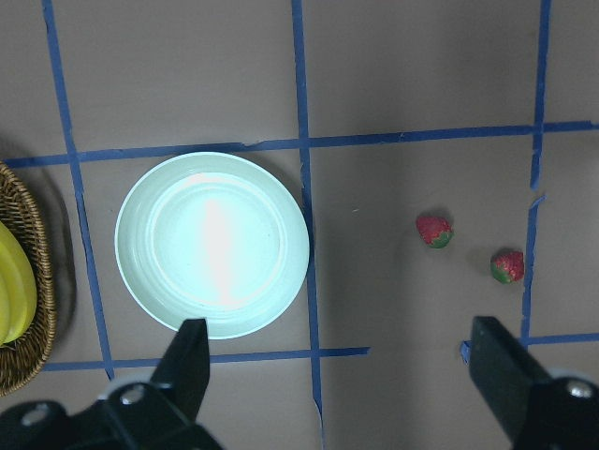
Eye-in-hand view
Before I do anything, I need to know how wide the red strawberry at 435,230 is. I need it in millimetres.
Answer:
31 millimetres.
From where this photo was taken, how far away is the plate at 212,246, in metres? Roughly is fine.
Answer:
0.46 metres.
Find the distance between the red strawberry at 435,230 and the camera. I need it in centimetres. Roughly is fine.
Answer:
44 centimetres.
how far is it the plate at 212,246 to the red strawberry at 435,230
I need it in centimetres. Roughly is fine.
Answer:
23 centimetres.
